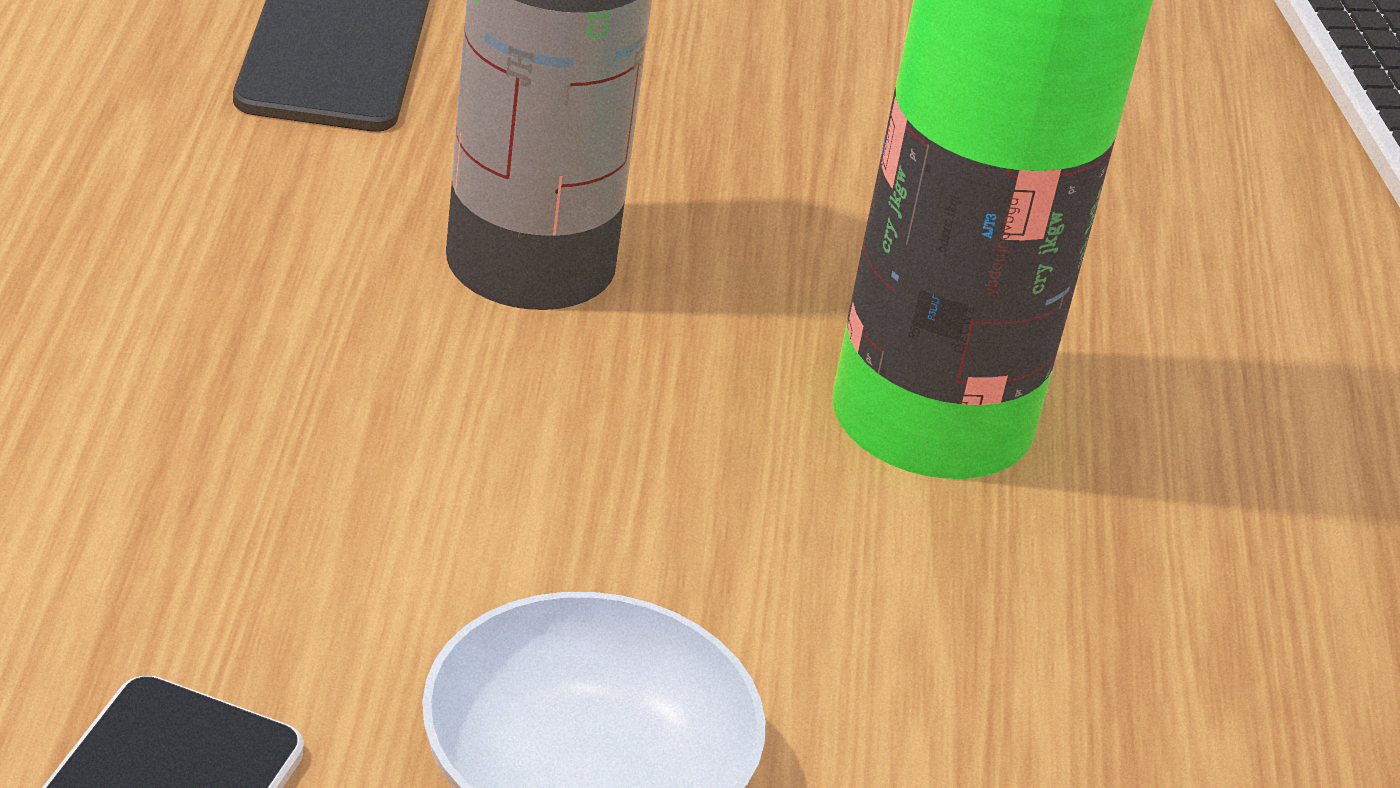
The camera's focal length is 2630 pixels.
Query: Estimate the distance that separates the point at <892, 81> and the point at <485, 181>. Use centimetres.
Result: 29.5 cm
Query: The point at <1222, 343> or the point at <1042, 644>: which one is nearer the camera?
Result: the point at <1042, 644>
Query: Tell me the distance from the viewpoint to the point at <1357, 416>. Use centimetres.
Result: 115.9 cm
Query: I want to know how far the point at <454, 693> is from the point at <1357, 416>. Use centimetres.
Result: 44.9 cm
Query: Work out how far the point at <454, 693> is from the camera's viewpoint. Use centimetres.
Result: 93.4 cm
